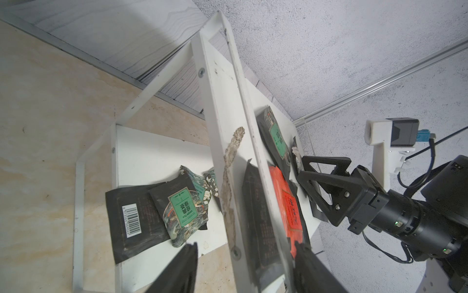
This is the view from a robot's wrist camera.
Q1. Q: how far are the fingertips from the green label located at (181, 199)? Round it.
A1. The gap from the gripper tips to the green label located at (181, 199) is around 18 cm.

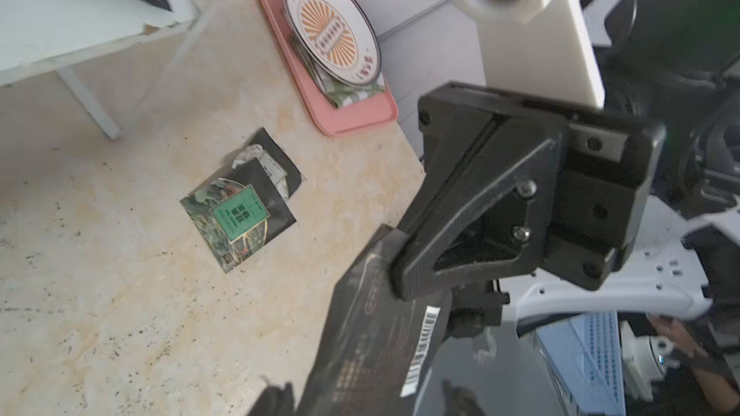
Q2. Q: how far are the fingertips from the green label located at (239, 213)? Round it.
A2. The gap from the gripper tips to the green label located at (239, 213) is around 32 cm.

